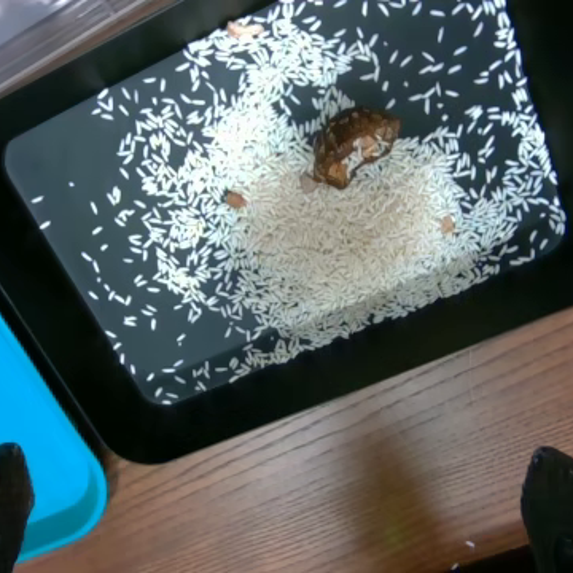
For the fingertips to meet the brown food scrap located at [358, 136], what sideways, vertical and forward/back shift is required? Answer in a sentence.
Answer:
The fingertips need to go 3.6 centimeters right, 3.6 centimeters up and 16.5 centimeters forward.
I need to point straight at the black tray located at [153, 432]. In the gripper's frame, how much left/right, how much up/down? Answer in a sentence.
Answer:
Aligning the claw with the black tray located at [153, 432] in gripper coordinates takes 6.8 centimeters left and 12.3 centimeters down.
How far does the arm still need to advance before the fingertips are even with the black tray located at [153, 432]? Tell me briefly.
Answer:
About 15.5 centimeters.
